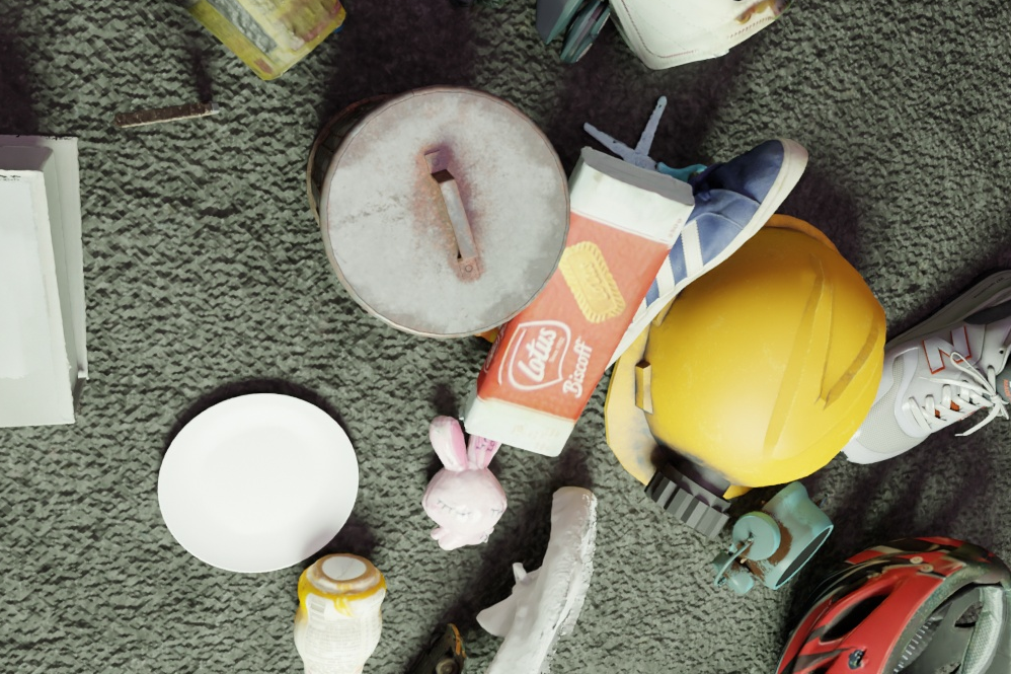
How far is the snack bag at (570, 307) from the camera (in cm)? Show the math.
Endpoints: (642, 168), (514, 447)
Physical span ≈ 20.4 cm
Apparent span = sqrt((642 - 514)^2 + (447 - 168)^2) = 307 px
Focal length ≈ 930 px
Distance = focal length * physical span / apparent span = 930 * 20.4 / 307 = 61.8 cm
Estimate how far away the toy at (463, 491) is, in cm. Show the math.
Endpoints: (457, 419), (443, 550)
Physical span ≈ 9.8 cm
Apparent span = sqrt((457 - 443)^2 + (550 - 419)^2) = 132 px
Distance = focal length * physical span / apparent span = 930 * 9.8 / 132 = 69.0 cm
